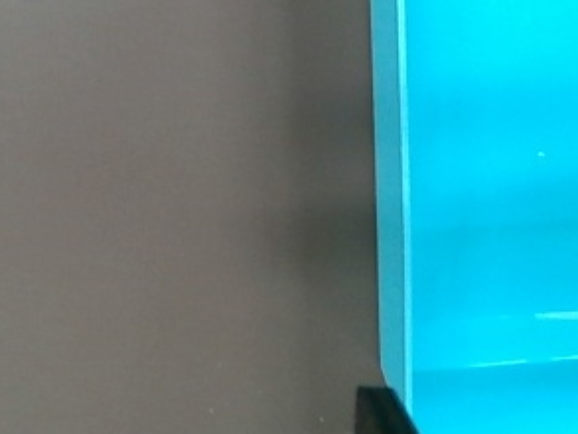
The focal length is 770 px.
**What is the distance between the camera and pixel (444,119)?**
0.517 meters

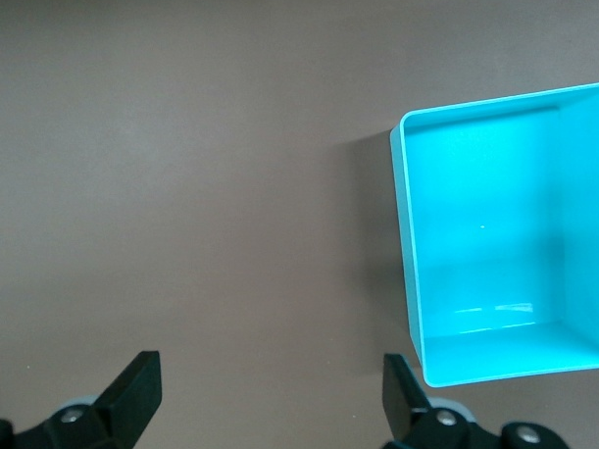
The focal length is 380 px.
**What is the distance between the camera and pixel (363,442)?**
0.568 meters

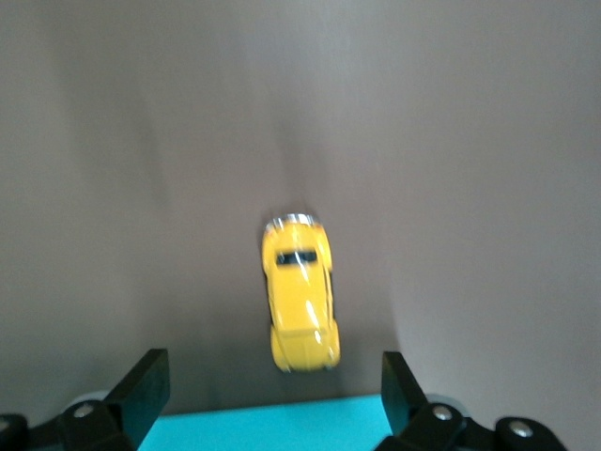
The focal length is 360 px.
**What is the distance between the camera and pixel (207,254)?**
0.253 meters

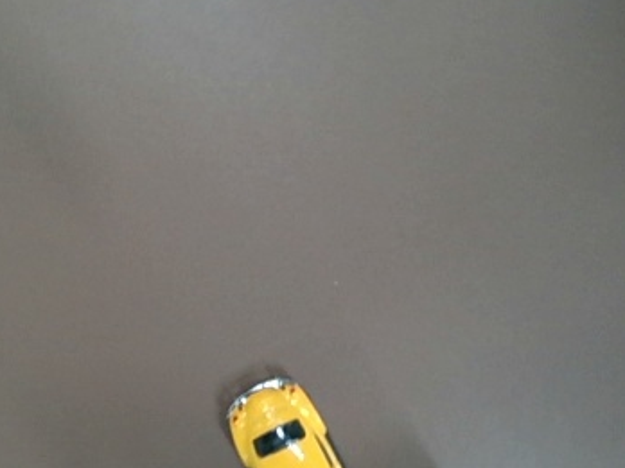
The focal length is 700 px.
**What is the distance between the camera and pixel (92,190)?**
0.344 meters

